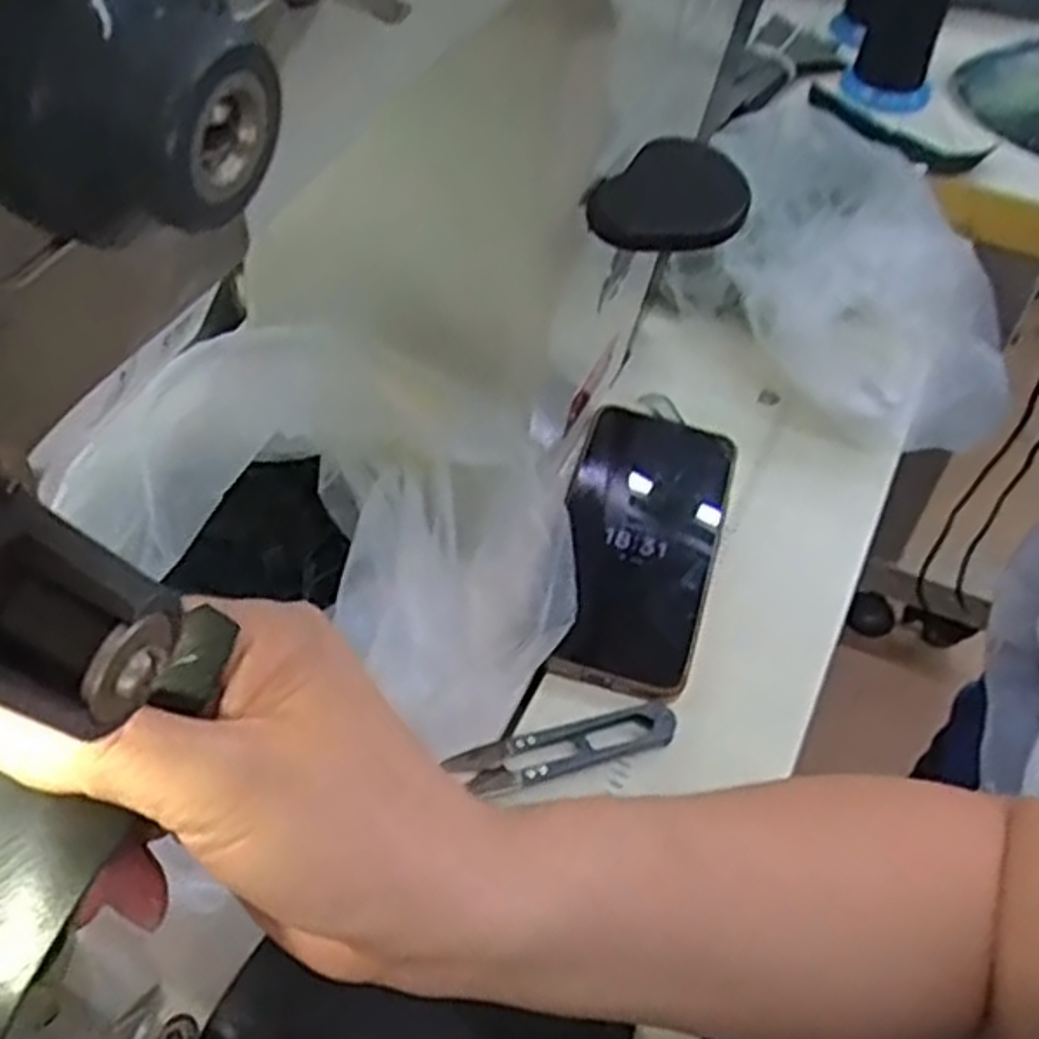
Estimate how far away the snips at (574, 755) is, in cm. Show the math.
Opposite edges: (466, 781), (674, 714)
True span ≈ 9.1 cm
Apparent span = sqrt((674 - 466)^2 + (781 - 714)^2) = 219 px
Focal length ≈ 1040 px
Distance from the camera = focal length * true span / apparent span = 1040 * 9.1 / 219 = 43.2 cm
